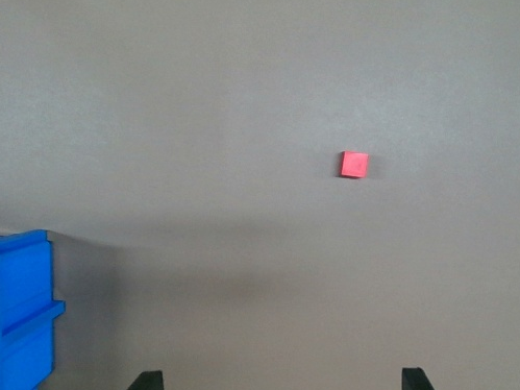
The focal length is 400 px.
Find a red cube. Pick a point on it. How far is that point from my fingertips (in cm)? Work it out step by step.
Where the fingertips would meet: at (284, 376), depth ~ 16.4 cm
Red cube: at (355, 165), depth ~ 59.0 cm
Forward = object depth - fingertip depth = 59.0 - 16.4 = 42.6 cm
Right of the fingertips ~ 7.7 cm
Down from the fingertips ~ -15.4 cm
Straight-line distance = sqrt(forward**2 + right**2 + down**2) = sqrt(42.6**2 + 7.7**2 + (-15.4)**2) = 45.9 cm
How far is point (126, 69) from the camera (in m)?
0.59
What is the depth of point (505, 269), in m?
0.65
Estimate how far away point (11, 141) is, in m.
0.61
